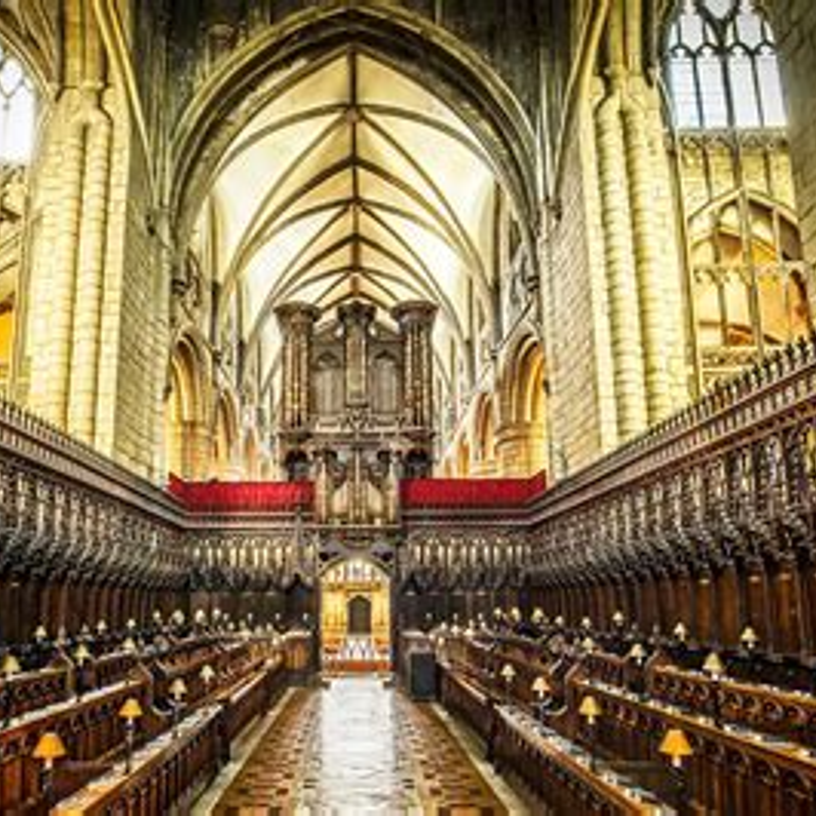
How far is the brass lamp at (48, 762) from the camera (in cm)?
404.3
